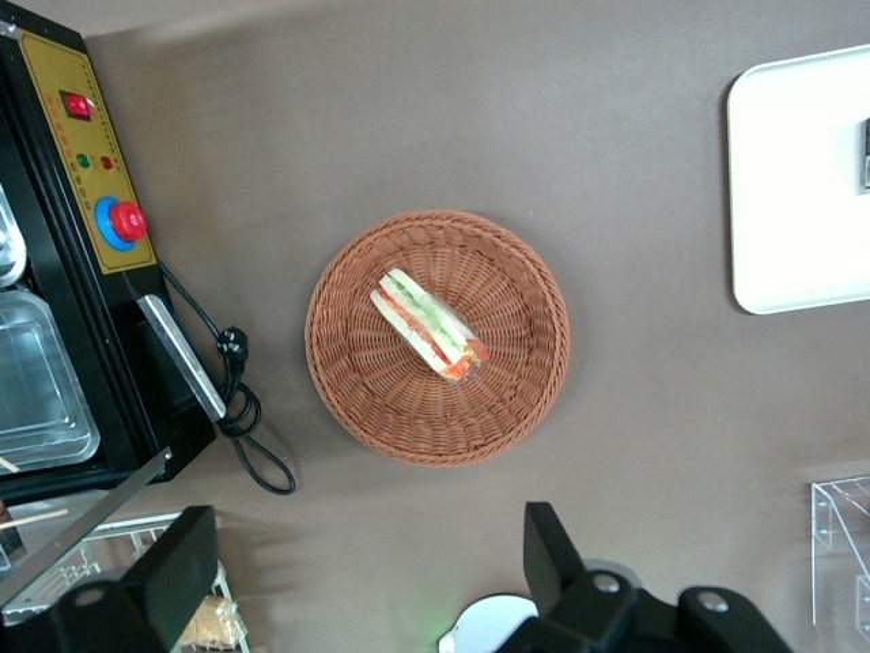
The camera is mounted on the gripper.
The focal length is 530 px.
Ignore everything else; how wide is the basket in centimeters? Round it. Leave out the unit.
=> 29
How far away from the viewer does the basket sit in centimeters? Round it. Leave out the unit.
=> 57
